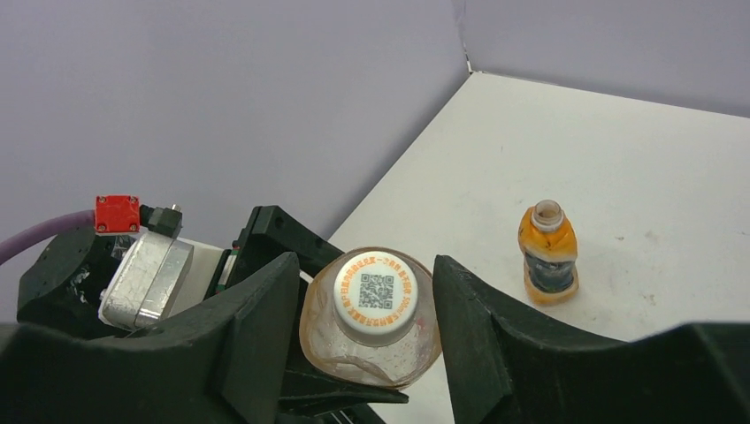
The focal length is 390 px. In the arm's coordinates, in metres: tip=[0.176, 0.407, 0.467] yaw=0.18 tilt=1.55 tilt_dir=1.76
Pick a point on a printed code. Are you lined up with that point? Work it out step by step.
Printed code: pixel (376, 284)
Going straight down, the gripper lands: below the image
Error right in the image ≈ 0.008 m
Error up in the image ≈ -0.016 m, ignoring height (the point only appears above the landing spot because of the viewpoint)
Image right, in the arm's axes = (cos(yaw), sin(yaw)) = (cos(0.18), sin(0.18)) = (0.984, 0.179)
Image up, in the arm's axes = (-sin(yaw), cos(yaw)) = (-0.179, 0.984)
Move = error right × image right + error up × image up = 0.008 × (0.984, 0.179) + (-0.016) × (-0.179, 0.984) = (0.011, -0.014) m
Goal = tip + move = (0.176, 0.407) + (0.011, -0.014) = (0.187, 0.393) m
Length of the move = √(0.011² + (-0.014)²) = 0.018 m
Lined up (within 0.02 m)? 0.018 < 0.02, so yes
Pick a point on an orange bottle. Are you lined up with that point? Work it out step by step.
Orange bottle: pixel (547, 242)
Going straight down, the gripper lands: below the image
Error right in the image ≈ 0.091 m
Error up in the image ≈ 0.151 m
Image right, in the arm's axes = (cos(yaw), sin(yaw)) = (cos(0.18), sin(0.18)) = (0.984, 0.179)
Image up, in the arm's axes = (-sin(yaw), cos(yaw)) = (-0.179, 0.984)
Move = error right × image right + error up × image up = 0.091 × (0.984, 0.179) + 0.151 × (-0.179, 0.984) = (0.063, 0.165) m
Goal = tip + move = (0.176, 0.407) + (0.063, 0.165) = (0.239, 0.572) m
Length of the move = √(0.063² + 0.165²) = 0.177 m
Lined up (within 0.02 m)? 0.177 ≥ 0.02, so no
